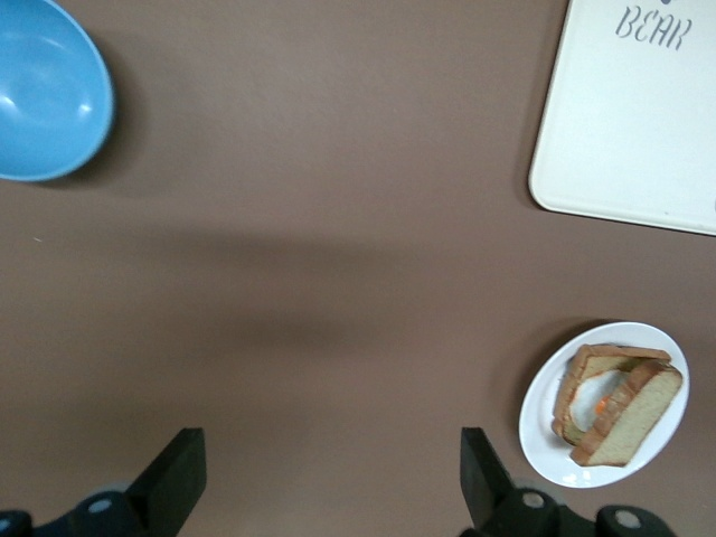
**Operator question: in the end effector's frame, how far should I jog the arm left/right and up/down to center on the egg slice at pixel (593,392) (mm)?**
Move 276 mm right and 102 mm down.

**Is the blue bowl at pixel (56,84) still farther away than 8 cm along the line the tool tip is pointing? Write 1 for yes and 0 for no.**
1

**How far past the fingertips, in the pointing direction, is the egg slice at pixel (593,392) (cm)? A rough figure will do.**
32 cm from the fingertips.

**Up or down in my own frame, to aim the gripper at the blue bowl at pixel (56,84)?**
Move up.

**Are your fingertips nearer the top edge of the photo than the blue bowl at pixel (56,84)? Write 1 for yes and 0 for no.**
0.

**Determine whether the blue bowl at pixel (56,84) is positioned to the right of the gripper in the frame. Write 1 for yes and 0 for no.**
0

